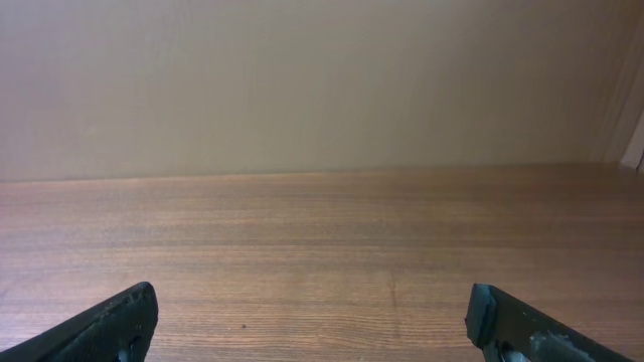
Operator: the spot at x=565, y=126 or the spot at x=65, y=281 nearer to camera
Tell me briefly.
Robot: Closer: the spot at x=65, y=281
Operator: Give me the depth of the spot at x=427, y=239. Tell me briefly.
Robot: Estimated at 42.5 cm.
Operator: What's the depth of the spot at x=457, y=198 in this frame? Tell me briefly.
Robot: It's 51.8 cm away.
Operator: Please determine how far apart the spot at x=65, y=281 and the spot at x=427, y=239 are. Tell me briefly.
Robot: ~44.8 cm
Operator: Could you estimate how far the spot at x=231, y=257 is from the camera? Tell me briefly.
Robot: Its depth is about 41.3 cm.
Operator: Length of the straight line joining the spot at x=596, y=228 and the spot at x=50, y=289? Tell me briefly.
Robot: My estimate is 68.4 cm.
